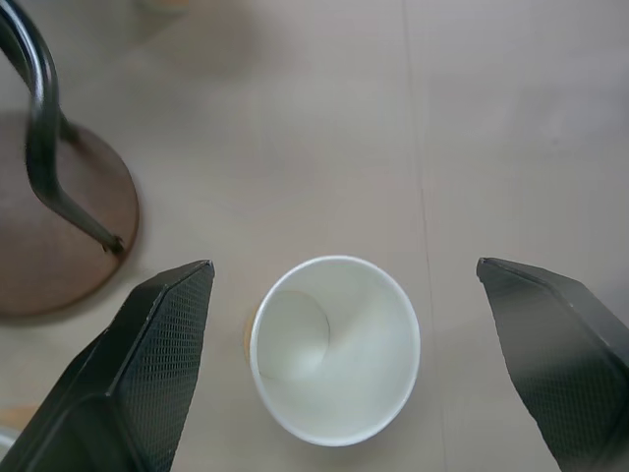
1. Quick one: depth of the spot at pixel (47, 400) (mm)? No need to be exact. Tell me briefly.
About 55 mm from the camera.
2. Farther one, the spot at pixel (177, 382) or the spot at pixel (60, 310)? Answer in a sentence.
I'd go with the spot at pixel (60, 310).
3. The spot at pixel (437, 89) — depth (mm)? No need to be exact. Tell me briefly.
Maybe 310 mm.
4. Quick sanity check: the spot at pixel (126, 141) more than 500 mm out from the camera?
No.
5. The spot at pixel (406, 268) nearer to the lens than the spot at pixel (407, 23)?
Yes.
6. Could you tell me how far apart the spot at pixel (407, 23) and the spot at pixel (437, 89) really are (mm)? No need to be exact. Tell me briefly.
About 60 mm apart.
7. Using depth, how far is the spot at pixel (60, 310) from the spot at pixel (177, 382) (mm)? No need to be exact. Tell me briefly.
Roughly 157 mm.
